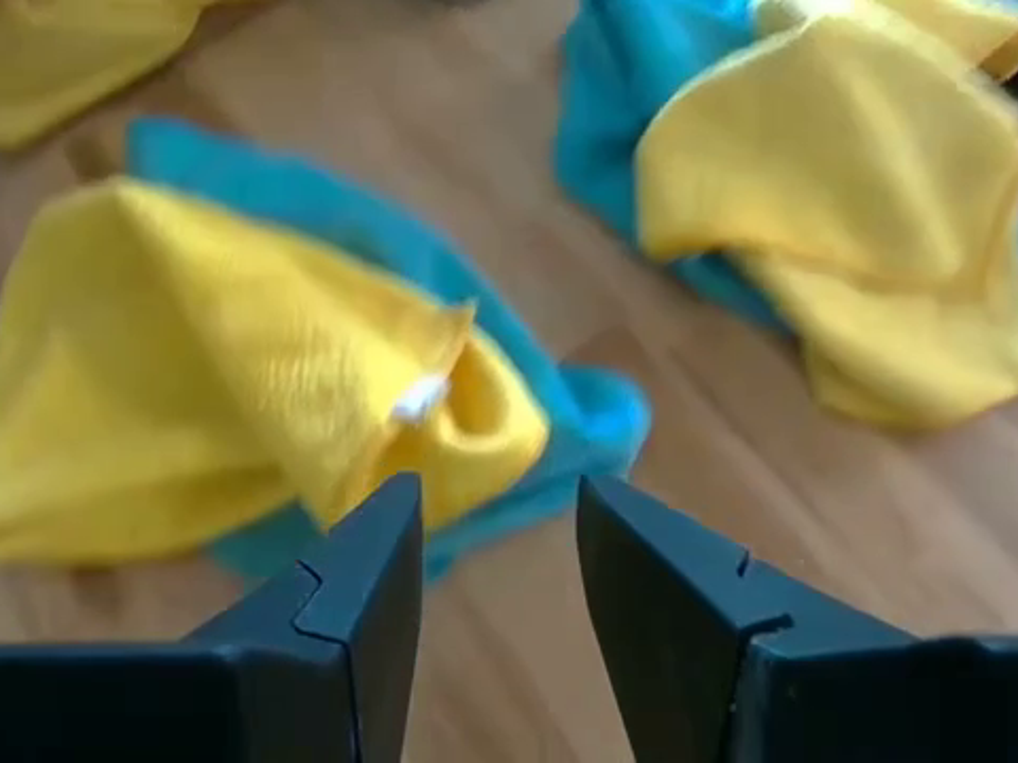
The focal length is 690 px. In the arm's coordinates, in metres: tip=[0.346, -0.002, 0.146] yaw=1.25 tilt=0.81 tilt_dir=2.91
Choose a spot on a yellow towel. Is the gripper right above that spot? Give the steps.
Yellow towel: at (221, 367)
Spot straight below the gripper: (509, 616)
Error right in the image ≈ -0.092 m
Error up in the image ≈ 0.072 m
Image right, in the arm's axes = (cos(yaw), sin(yaw)) = (cos(1.25), sin(1.25)) = (0.315, 0.949)
Image up, in the arm's axes = (-sin(yaw), cos(yaw)) = (-0.949, 0.315)
Move = error right × image right + error up × image up = -0.092 × (0.315, 0.949) + 0.072 × (-0.949, 0.315) = (-0.097, -0.065) m
Goal = tip + move = (0.346, -0.002) + (-0.097, -0.065) = (0.249, -0.067) m
Length of the move = √((-0.097)² + (-0.065)²) = 0.117 m
Lined up (within 0.02 m)? 0.117 ≥ 0.02, so no
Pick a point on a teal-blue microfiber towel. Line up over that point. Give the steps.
Teal-blue microfiber towel: at (272, 187)
Spot straight below the gripper: (509, 616)
Error right in the image ≈ -0.098 m
Error up in the image ≈ 0.176 m
Image right, in the arm's axes = (cos(yaw), sin(yaw)) = (cos(1.25), sin(1.25)) = (0.315, 0.949)
Image up, in the arm's axes = (-sin(yaw), cos(yaw)) = (-0.949, 0.315)
Move = error right × image right + error up × image up = -0.098 × (0.315, 0.949) + 0.176 × (-0.949, 0.315) = (-0.198, -0.038) m
Goal = tip + move = (0.346, -0.002) + (-0.198, -0.038) = (0.148, -0.040) m
Length of the move = √((-0.198)² + (-0.038)²) = 0.202 m
Already lined up (within 0.02 m)? 0.202 ≥ 0.02, so no
